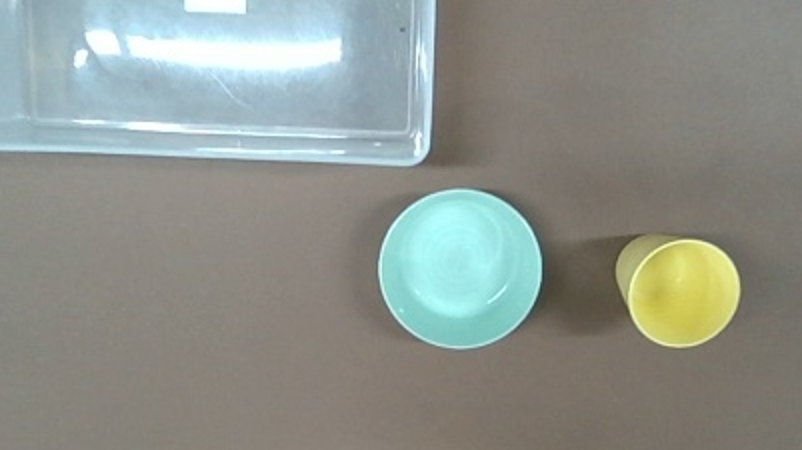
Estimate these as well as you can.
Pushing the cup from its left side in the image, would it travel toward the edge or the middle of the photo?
the edge
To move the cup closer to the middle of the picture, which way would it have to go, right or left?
left
